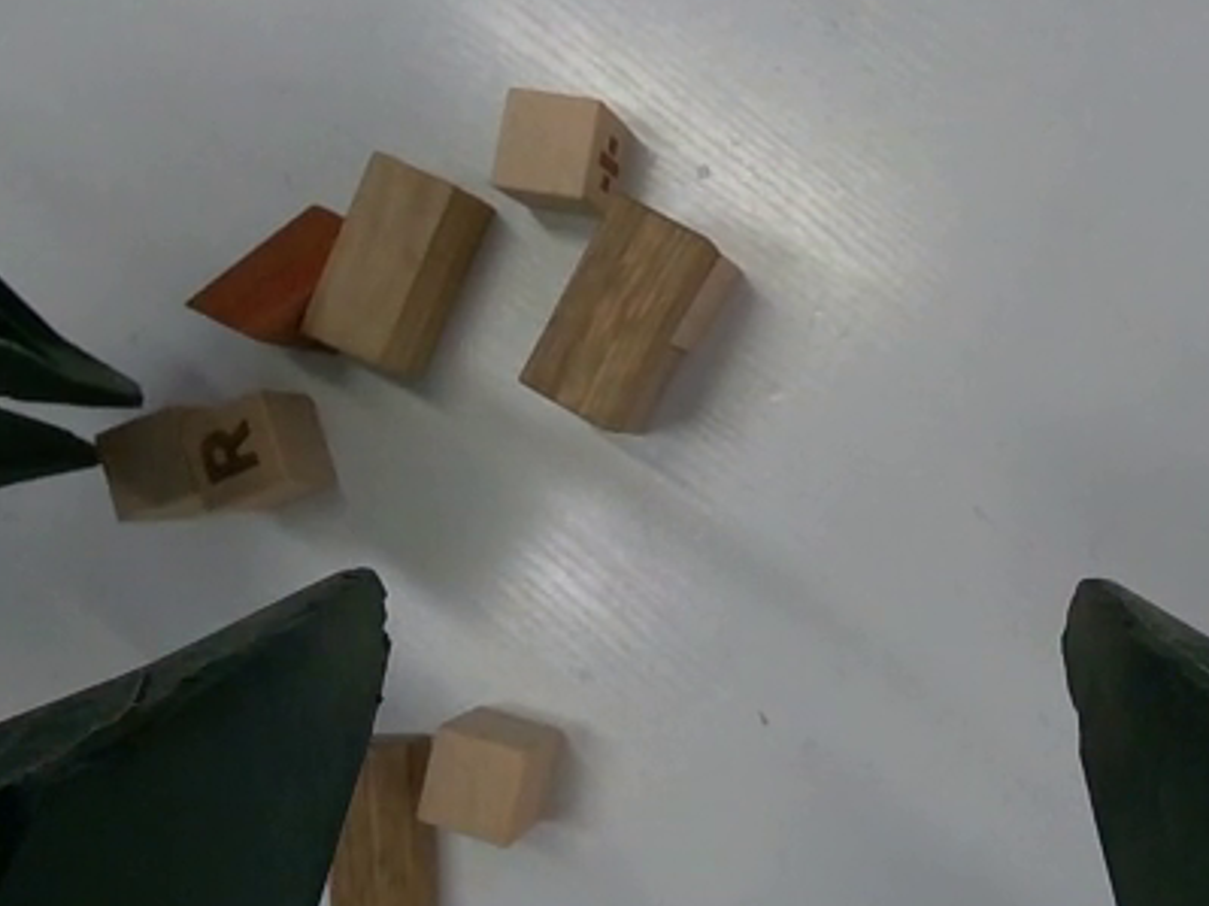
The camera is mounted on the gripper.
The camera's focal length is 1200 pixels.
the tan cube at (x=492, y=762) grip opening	0.035 metres
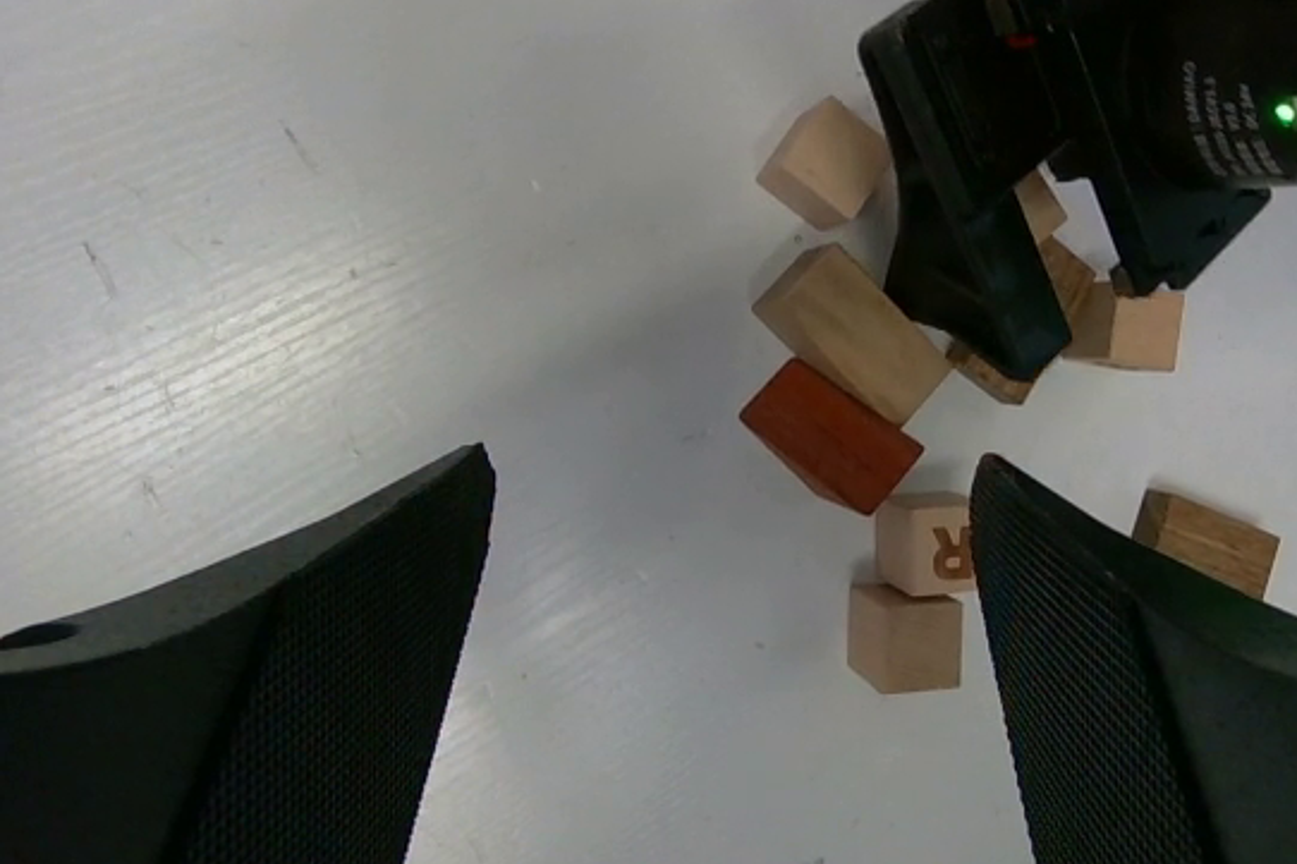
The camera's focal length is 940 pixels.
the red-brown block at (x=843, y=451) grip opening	0.031 metres
